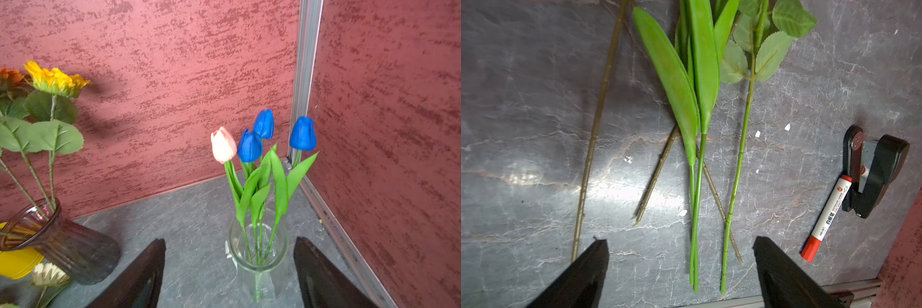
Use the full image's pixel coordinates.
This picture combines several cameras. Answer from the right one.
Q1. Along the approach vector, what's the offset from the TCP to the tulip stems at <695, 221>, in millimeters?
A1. 67 millimeters.

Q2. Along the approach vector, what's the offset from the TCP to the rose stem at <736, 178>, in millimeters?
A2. 96 millimeters.

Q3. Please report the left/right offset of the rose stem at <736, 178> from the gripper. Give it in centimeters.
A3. Right by 5.9 centimeters.

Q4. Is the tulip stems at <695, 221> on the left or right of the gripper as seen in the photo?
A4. Right.

